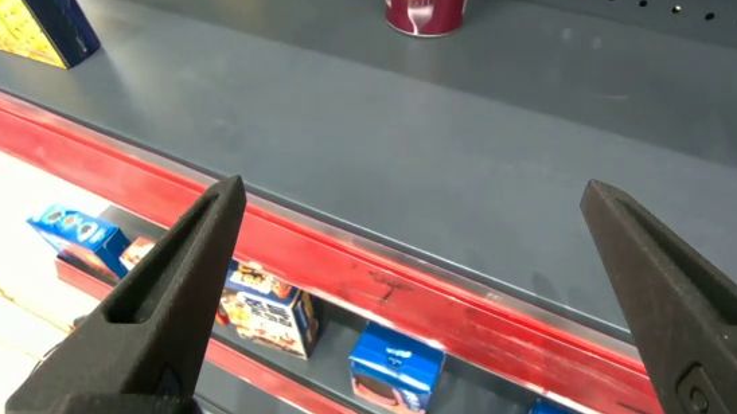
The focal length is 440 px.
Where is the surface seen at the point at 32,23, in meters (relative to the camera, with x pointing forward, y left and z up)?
(0.316, 0.234, 0.129)

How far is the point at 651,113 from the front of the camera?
33.2 cm

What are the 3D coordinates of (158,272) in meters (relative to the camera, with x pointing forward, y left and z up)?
(0.089, 0.042, -0.013)

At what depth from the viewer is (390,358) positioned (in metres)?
0.436

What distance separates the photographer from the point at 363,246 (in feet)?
0.861

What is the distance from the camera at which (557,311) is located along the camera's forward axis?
0.750 feet

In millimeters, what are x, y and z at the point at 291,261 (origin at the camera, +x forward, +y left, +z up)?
(290, 50, -36)

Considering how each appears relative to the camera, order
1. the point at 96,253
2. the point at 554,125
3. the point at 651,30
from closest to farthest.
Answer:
1. the point at 554,125
2. the point at 651,30
3. the point at 96,253

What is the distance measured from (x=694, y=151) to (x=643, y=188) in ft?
0.213

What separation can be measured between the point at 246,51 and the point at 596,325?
1.049 feet

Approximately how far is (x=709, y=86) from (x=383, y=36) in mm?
277

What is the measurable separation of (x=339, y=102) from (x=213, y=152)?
0.316 ft

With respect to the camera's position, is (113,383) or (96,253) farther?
(96,253)

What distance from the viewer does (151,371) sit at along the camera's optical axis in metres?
0.073

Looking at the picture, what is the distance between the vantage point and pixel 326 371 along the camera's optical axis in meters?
0.557

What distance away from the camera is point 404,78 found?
346 millimetres

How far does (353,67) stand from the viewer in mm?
353

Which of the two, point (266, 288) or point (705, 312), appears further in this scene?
point (266, 288)

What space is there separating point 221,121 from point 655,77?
35.2 centimetres

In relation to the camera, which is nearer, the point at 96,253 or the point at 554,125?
the point at 554,125

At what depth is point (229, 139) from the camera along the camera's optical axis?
303mm

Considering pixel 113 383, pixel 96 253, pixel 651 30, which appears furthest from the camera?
pixel 96 253

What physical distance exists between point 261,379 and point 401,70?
0.455m
